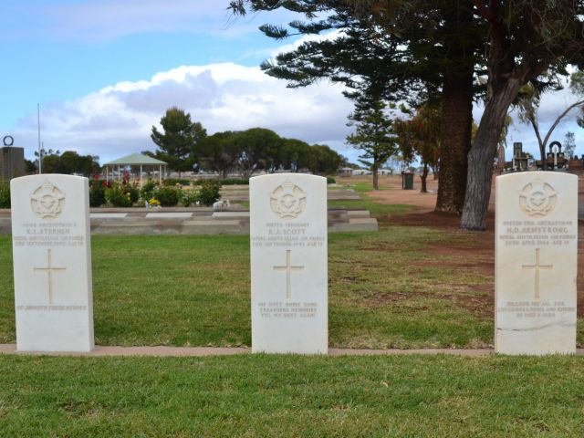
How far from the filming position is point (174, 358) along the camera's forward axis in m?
5.50

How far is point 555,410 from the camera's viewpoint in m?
4.26

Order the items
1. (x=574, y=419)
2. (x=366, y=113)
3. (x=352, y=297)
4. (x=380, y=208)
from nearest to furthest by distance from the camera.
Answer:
(x=574, y=419) < (x=352, y=297) < (x=380, y=208) < (x=366, y=113)

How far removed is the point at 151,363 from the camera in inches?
209

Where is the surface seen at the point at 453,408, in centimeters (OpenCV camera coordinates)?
(104, 122, 432)

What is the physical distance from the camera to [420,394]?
4.53 metres

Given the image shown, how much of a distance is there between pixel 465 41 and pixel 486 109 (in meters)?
2.43

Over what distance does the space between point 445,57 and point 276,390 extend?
14319mm

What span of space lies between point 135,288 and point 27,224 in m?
3.06

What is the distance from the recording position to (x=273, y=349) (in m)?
5.80

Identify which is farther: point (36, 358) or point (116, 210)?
point (116, 210)

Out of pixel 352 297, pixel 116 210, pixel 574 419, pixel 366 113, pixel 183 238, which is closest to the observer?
pixel 574 419

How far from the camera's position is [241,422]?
13.4 ft

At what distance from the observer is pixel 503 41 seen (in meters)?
15.1

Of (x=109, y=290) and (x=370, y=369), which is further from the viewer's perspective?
(x=109, y=290)

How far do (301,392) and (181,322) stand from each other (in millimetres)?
2676

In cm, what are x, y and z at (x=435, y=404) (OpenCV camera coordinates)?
(94, 121, 438)

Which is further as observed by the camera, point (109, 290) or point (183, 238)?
point (183, 238)

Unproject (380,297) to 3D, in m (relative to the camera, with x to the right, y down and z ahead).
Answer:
(1.10, 0.98, 8.31)

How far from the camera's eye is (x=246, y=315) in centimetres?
732

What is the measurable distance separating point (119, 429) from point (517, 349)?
3.43 meters

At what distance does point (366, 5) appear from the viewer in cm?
1219

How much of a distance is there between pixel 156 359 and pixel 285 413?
1.66m
